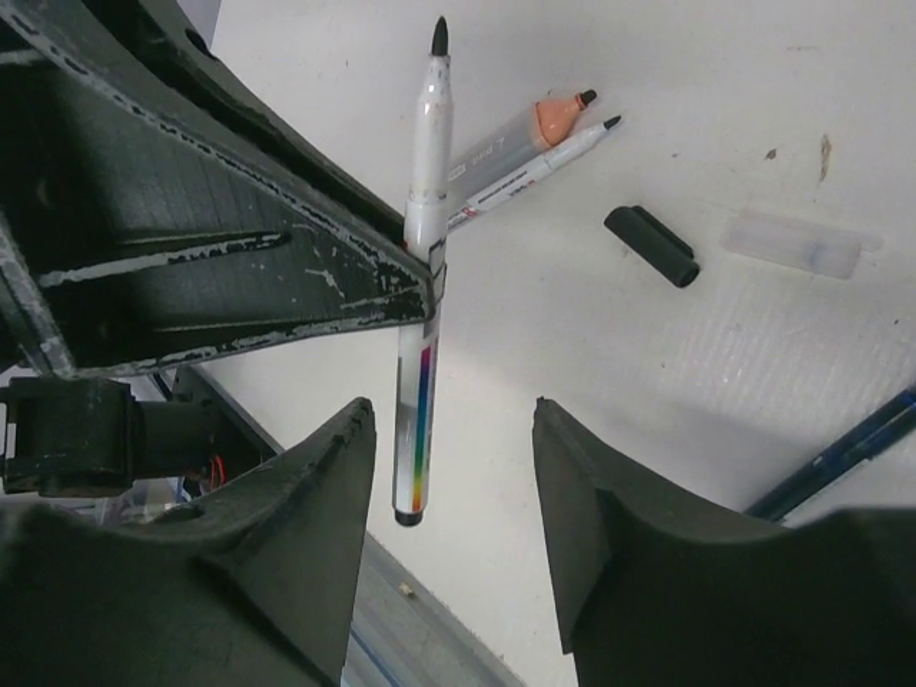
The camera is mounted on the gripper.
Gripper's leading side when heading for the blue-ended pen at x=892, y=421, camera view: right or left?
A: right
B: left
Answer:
A
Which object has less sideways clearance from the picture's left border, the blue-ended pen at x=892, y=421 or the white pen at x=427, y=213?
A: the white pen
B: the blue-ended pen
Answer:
A
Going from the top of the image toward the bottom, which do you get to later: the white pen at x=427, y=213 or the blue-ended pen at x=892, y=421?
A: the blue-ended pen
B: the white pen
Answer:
A
